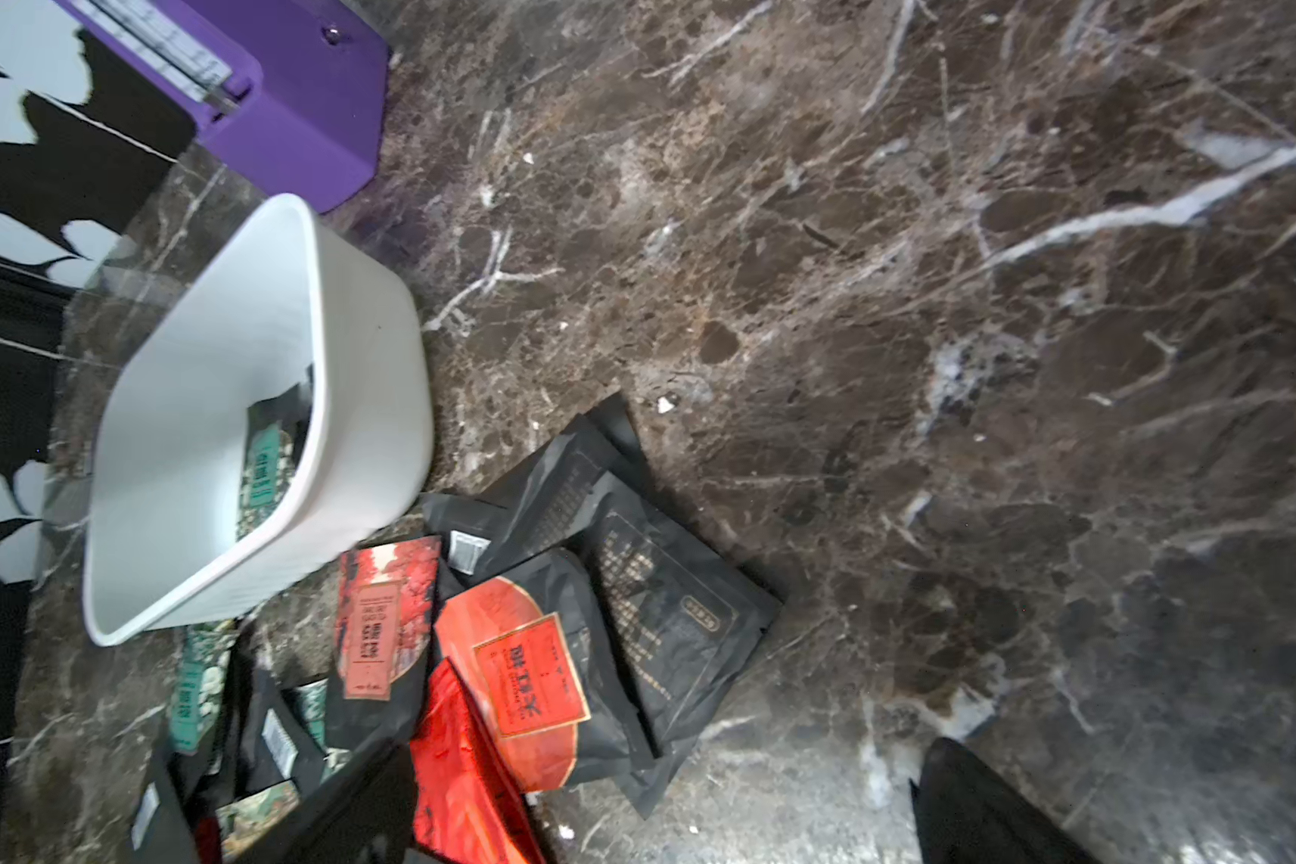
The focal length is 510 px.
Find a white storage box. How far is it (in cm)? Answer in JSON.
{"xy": [293, 304], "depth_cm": 28.7}
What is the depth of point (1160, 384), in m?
0.13
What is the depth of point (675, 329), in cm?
20.4
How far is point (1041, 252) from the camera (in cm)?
14.7
